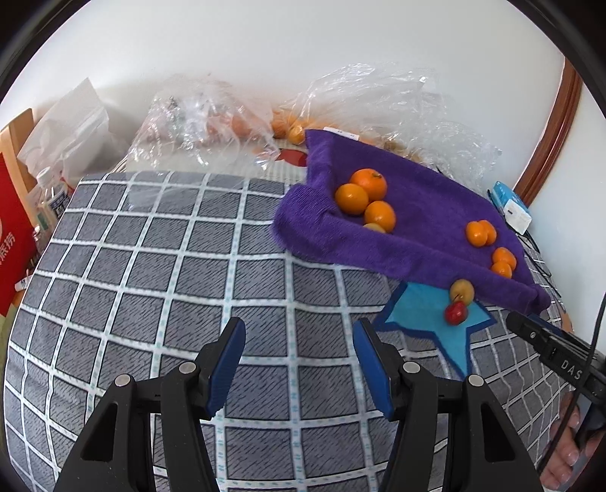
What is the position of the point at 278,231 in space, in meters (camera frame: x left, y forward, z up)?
(0.015, 0.176, 0.024)

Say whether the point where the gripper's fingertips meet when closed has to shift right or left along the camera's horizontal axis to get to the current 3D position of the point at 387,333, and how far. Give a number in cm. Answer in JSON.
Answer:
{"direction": "right", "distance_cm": 6.5}

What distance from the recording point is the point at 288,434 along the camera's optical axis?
4.09 inches

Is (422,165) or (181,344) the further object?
(422,165)

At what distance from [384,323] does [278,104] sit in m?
0.381

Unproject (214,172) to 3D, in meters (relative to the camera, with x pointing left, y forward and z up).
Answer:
(0.089, 0.220, 0.096)

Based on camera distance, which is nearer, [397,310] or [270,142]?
[397,310]

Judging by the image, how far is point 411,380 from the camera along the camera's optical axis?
0.065 metres

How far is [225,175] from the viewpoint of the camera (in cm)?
22.4

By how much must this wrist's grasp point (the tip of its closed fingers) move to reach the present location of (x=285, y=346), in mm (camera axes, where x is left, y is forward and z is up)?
(8, 6, -17)

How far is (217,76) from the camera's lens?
0.996 feet

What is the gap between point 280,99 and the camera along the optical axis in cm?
34.8

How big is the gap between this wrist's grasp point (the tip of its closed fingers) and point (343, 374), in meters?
0.045

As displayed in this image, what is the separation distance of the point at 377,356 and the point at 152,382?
86 mm

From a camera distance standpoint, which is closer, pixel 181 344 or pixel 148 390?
pixel 148 390

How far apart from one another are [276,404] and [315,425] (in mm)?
26

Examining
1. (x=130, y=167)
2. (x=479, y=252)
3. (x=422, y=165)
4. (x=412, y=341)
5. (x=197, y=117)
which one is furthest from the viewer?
(x=422, y=165)

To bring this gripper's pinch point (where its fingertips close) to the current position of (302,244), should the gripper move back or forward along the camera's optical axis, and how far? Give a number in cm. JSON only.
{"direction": "forward", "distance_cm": 4.9}

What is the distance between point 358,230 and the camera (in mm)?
168

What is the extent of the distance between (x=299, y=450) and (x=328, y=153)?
0.277 m

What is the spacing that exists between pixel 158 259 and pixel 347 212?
173 millimetres

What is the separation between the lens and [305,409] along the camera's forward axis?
115mm

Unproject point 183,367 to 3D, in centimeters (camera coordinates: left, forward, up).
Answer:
(4.3, 7.2, -3.8)

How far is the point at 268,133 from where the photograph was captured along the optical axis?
22.2 cm

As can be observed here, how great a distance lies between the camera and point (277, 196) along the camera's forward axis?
0.223m

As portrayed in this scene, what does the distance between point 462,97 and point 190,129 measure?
0.526 metres

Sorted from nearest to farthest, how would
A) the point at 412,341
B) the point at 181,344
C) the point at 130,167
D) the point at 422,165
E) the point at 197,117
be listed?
the point at 181,344, the point at 412,341, the point at 130,167, the point at 197,117, the point at 422,165
